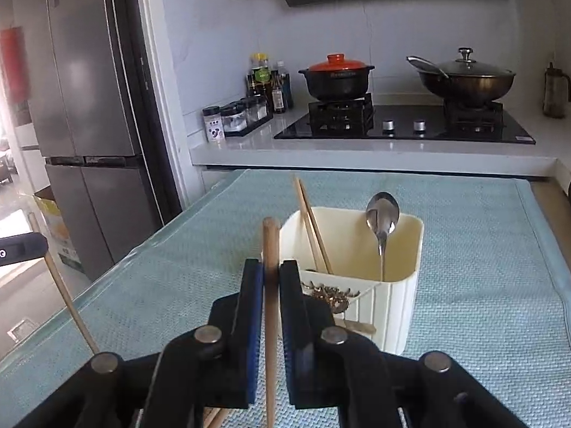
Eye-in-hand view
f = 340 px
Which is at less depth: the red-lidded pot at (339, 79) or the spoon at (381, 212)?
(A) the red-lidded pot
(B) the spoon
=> B
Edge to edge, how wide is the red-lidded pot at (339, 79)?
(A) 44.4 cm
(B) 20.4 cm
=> B
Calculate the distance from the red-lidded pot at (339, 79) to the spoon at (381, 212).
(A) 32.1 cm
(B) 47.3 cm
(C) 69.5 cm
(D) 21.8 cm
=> C
